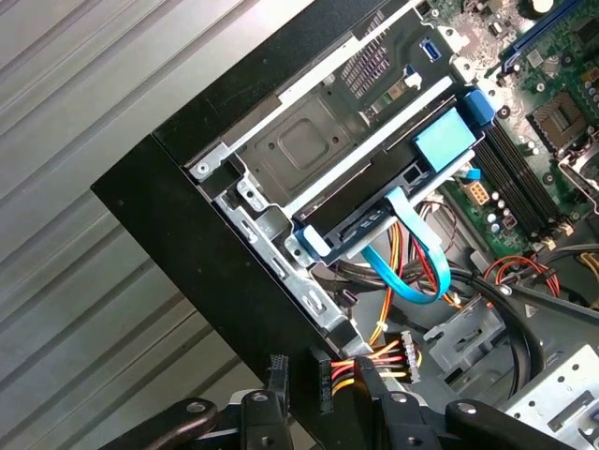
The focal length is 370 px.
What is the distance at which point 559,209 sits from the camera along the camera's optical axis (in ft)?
1.087

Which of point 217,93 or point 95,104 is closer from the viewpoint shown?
point 217,93

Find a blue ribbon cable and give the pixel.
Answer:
[434, 253]

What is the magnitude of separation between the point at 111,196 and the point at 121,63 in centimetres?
21.8

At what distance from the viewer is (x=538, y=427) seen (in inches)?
7.62

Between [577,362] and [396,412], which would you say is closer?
[396,412]

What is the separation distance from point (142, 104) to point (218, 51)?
8.1 cm

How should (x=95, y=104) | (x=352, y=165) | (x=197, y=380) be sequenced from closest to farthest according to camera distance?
1. (x=352, y=165)
2. (x=95, y=104)
3. (x=197, y=380)

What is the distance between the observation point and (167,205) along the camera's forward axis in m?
0.158

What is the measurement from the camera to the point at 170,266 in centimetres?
16.0

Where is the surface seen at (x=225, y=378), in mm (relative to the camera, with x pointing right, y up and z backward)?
(-70, -139, -346)

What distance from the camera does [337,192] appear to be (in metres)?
0.184

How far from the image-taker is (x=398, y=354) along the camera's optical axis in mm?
177

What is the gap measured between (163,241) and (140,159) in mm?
36

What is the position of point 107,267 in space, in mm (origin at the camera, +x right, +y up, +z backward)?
(-172, -33, -328)

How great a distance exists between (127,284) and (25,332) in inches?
3.92

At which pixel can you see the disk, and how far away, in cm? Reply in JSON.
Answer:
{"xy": [373, 191], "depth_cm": 18.6}

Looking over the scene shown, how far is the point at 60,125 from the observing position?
1.035ft

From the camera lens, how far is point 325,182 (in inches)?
7.16
